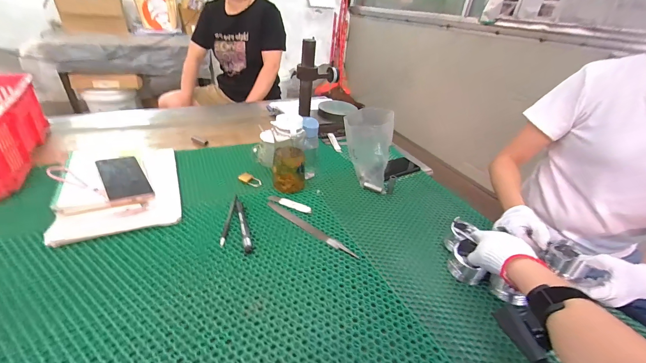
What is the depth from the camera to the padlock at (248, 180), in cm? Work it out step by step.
Opposite edges: (239, 175), (261, 185)
Physical size across the line of sight ~ 6.1 cm
Apparent size = sqrt((261 - 239)**2 + (185 - 175)**2) = 24 px
Focal length ~ 290 px
Depth = focal length * physical size / apparent size = 290 * 6.1 / 24 = 73.7 cm
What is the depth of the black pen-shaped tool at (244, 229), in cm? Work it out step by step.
Opposite edges: (238, 199), (249, 253)
Physical size across the line of sight ~ 11.1 cm
Apparent size = sqrt((249 - 238)**2 + (253 - 199)**2) = 55 px
Depth = focal length * physical size / apparent size = 290 * 11.1 / 55 = 58.5 cm
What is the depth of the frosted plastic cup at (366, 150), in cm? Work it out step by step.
Opposite edges: (371, 107), (363, 187)
Physical size across the line of sight ~ 21.2 cm
Apparent size = sqrt((371 - 363)**2 + (187 - 107)**2) = 80 px
Depth = focal length * physical size / apparent size = 290 * 21.2 / 80 = 76.8 cm
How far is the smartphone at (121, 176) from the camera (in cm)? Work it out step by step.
Opposite edges: (95, 161), (153, 195)
Physical size across the line of sight ~ 14.0 cm
Apparent size = sqrt((153 - 95)**2 + (195 - 161)**2) = 67 px
Depth = focal length * physical size / apparent size = 290 * 14.0 / 67 = 60.6 cm
